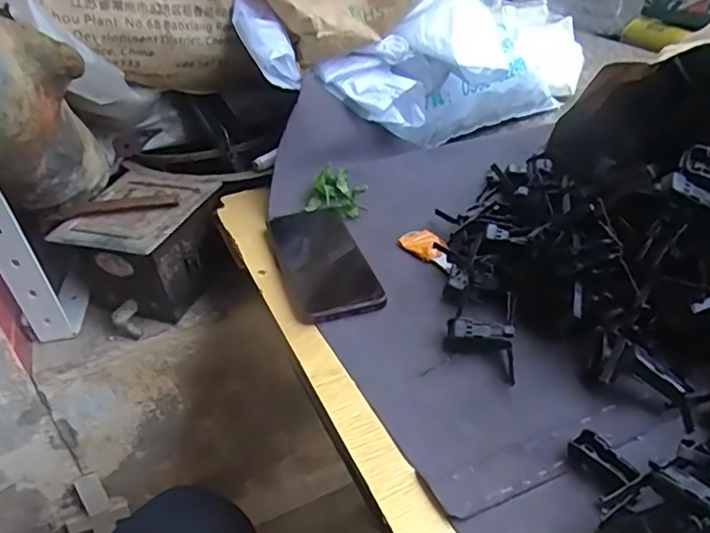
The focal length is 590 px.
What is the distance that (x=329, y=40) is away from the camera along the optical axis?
0.660 m

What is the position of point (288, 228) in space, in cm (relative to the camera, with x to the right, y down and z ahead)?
(-8.6, -4.9, 75.4)

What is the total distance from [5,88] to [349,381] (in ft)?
1.073

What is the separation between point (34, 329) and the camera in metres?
0.628

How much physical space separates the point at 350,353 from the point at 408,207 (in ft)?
0.796

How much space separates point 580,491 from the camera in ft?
1.204

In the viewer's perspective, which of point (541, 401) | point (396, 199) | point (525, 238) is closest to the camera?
point (541, 401)

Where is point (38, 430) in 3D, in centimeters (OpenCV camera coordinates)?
(-33.9, 17.6, 62.9)

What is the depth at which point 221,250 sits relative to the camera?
2.311 ft

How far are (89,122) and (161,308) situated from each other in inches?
8.86

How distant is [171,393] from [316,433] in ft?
0.791

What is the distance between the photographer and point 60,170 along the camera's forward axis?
1.847 ft

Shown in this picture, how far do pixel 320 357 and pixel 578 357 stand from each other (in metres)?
0.201

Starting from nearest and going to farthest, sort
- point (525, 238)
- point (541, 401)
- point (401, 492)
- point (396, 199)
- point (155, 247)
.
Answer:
point (401, 492) → point (541, 401) → point (525, 238) → point (155, 247) → point (396, 199)

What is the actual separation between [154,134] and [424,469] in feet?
1.829

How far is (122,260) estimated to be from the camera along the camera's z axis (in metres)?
0.599

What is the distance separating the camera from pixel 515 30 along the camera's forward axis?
108.3 centimetres

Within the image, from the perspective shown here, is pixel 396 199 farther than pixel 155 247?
Yes

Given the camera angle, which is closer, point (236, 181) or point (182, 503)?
point (182, 503)

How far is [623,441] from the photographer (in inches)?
15.50

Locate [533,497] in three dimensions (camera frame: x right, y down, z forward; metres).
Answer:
(0.110, 0.142, 0.362)

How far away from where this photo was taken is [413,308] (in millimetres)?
511

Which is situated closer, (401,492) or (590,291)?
(401,492)
